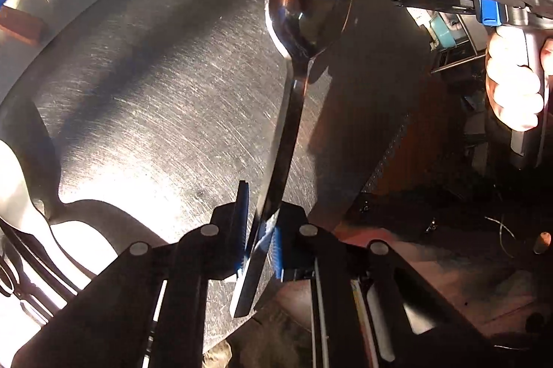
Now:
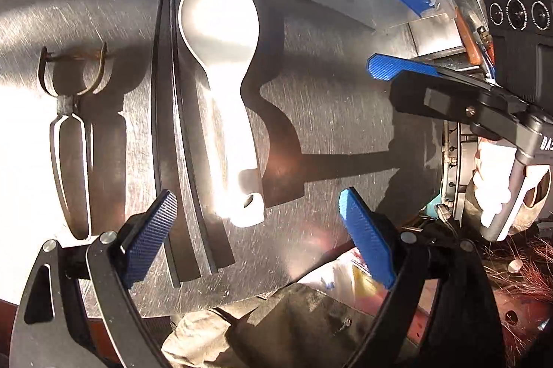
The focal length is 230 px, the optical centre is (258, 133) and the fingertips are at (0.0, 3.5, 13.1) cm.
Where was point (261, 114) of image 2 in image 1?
[79, 217]
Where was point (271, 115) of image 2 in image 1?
[85, 209]
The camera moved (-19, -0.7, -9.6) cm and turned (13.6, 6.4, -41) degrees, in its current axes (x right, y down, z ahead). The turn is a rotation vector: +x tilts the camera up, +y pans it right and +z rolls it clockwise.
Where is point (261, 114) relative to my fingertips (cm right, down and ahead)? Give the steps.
Same point in image 1: (79, 217)
Lens distortion: too large to triangulate
Estimated depth: about 20.8 cm
Right of the camera = (x - centre x) * depth / focal length = (261 - 258) * 20.8 / 230 = 0.3 cm
Down from the camera = (y - centre y) * depth / focal length = (114 - 133) * 20.8 / 230 = -1.7 cm
Offset = (right, down, depth) - fingertips = (0.3, -1.7, 20.8) - (0.0, 3.5, 13.1) = (0.3, -5.2, 7.7) cm
Between the fingers? no
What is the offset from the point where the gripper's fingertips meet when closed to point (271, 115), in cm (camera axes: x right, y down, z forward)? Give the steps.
Same point in image 1: (85, 209)
Lens distortion: too large to triangulate
Estimated depth: about 21.4 cm
Right of the camera = (x - centre x) * depth / focal length = (271 - 258) * 21.4 / 230 = 1.2 cm
Down from the camera = (y - centre y) * depth / focal length = (115 - 133) * 21.4 / 230 = -1.7 cm
Offset = (right, down, depth) - fingertips = (1.2, -1.7, 21.4) - (0.0, 3.5, 13.1) = (1.2, -5.2, 8.3) cm
Between the fingers? no
